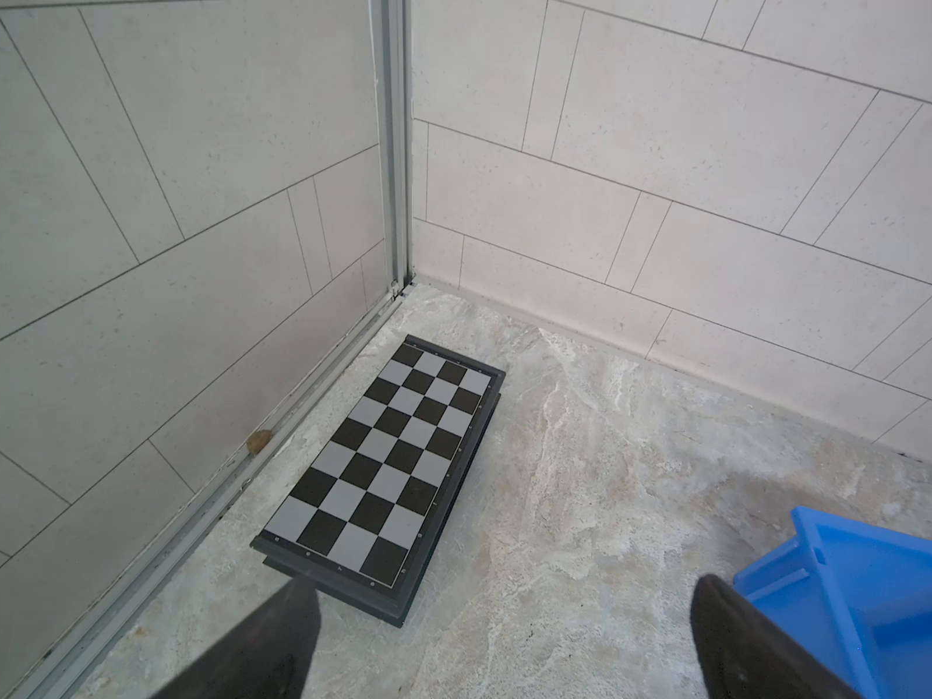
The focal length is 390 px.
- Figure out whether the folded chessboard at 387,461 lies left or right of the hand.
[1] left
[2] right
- [1] left
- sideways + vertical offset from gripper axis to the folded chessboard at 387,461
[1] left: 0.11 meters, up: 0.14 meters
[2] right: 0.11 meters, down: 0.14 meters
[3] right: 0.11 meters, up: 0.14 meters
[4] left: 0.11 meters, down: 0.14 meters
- [4] left: 0.11 meters, down: 0.14 meters
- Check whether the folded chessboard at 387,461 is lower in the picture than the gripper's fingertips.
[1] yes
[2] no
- [2] no
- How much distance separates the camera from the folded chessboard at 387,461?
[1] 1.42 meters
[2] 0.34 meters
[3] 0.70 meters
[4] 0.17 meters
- [2] 0.34 meters
